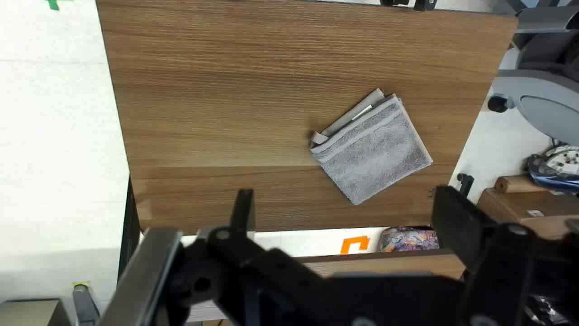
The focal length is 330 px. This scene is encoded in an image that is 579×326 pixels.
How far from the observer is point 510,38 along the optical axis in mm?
549

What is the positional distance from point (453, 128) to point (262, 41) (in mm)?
388

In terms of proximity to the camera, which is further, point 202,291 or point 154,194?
point 154,194

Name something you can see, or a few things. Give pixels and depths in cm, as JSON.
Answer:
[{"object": "towel", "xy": [373, 149], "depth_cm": 61.2}]

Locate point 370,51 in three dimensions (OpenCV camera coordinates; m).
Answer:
(0.125, -0.178, 0.523)

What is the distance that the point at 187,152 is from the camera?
22.57 inches

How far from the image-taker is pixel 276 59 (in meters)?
0.51

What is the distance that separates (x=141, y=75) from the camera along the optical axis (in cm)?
49.4

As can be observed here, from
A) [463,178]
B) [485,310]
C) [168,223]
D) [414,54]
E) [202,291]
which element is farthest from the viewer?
[463,178]

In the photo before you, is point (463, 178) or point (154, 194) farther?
point (463, 178)

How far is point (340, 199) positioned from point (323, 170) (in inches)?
3.40

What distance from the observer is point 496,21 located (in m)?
0.53

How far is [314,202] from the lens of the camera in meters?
0.68

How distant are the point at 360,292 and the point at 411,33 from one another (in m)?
0.52

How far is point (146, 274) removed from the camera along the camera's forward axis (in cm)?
9.2

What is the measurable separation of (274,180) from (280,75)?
0.20m

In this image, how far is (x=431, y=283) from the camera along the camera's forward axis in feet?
0.30

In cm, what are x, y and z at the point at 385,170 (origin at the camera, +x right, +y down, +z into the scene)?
(18.3, 1.2, 64.5)
